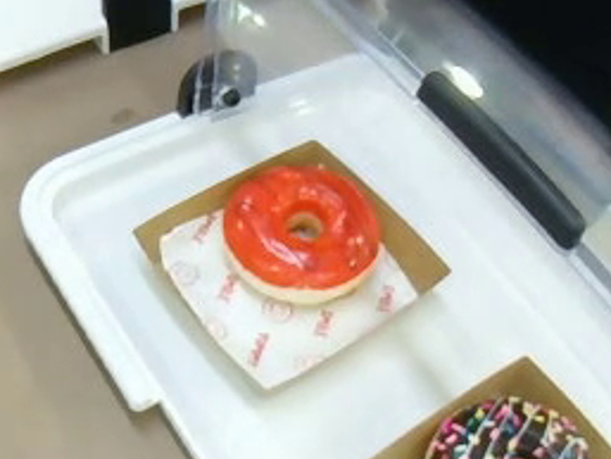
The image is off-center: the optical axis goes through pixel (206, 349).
Estimate the camera-relative 3D coordinates of the red donut. Units: centimeters. Axes: x right, y down, z forward.
Answer:
5.7, -7.3, 50.0
